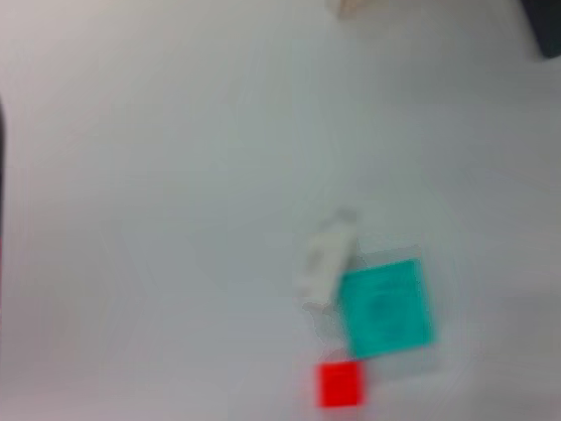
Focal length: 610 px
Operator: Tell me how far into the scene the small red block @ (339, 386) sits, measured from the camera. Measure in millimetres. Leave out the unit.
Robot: 226
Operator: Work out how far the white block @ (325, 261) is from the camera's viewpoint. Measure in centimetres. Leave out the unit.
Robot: 23.3
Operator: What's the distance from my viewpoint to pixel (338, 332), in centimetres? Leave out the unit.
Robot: 23.6
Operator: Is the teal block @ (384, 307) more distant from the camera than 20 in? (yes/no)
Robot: No
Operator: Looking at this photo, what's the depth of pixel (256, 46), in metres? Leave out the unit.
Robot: 0.262
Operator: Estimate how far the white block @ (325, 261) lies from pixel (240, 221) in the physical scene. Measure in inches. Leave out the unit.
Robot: 1.5
